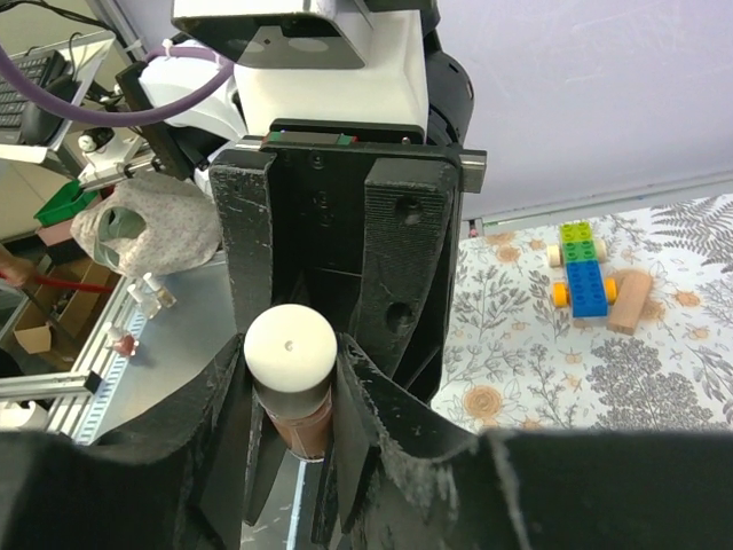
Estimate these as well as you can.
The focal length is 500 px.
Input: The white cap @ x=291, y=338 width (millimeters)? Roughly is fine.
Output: 23 mm
